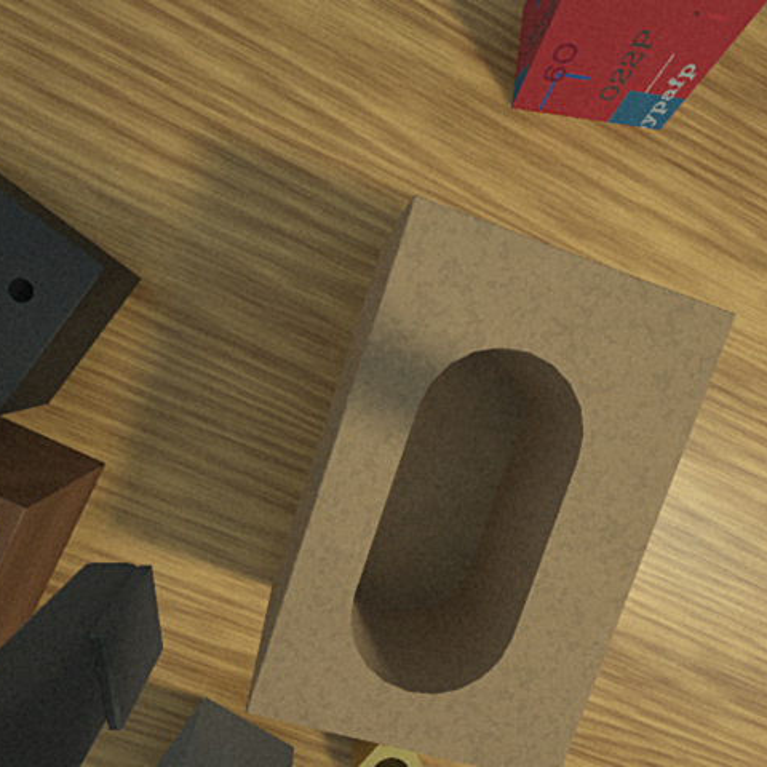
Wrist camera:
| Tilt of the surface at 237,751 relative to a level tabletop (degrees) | 90 |
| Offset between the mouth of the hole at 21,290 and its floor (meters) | 0.009 |
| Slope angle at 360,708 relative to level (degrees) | 0 |
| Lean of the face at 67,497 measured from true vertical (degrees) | 0 |
